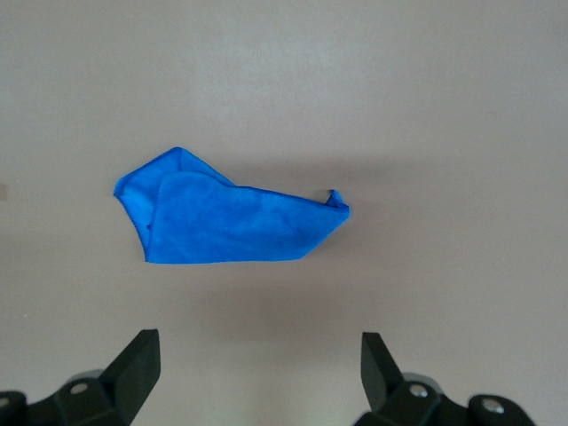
planar end effector move to the towel at [190, 215] - left 0.112 m / up 0.025 m
the towel at [190, 215] depth from viewpoint - 0.450 m
